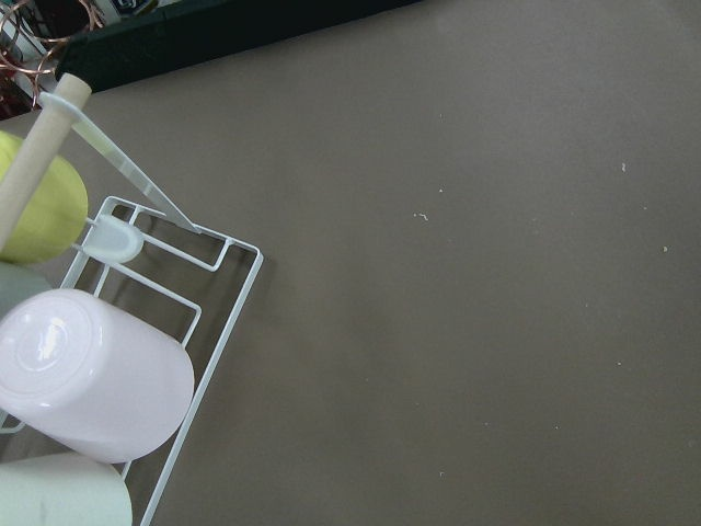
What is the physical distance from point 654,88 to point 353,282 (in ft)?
0.985

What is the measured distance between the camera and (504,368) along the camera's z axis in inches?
14.33

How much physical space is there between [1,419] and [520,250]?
39.1cm

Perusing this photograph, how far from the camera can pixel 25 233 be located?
0.897 feet

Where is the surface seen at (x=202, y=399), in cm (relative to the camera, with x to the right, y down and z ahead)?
(-10.6, 9.5, 36.4)

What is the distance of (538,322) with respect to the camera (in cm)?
37.2

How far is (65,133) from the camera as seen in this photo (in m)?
0.236

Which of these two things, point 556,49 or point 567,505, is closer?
point 567,505

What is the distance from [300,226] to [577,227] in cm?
21.3

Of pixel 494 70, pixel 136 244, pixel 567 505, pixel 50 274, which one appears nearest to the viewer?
pixel 136 244

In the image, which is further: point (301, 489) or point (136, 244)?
point (301, 489)

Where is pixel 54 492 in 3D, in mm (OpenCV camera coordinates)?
(-134, 102, 228)

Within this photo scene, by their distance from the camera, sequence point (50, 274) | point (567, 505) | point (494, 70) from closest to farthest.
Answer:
point (567, 505) < point (50, 274) < point (494, 70)

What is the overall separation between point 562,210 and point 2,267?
376 mm

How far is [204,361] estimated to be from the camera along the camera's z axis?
36.9 cm

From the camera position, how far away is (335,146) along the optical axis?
416 millimetres

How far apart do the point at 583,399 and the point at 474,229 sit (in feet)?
0.471

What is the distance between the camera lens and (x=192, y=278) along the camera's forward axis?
1.267 ft

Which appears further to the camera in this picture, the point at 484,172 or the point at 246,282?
the point at 484,172

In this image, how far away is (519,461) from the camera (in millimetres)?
347

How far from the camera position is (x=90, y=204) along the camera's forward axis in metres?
0.408

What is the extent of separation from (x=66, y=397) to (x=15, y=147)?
0.129 metres

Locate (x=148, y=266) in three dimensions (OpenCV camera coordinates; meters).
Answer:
(-0.155, 0.001, 0.390)
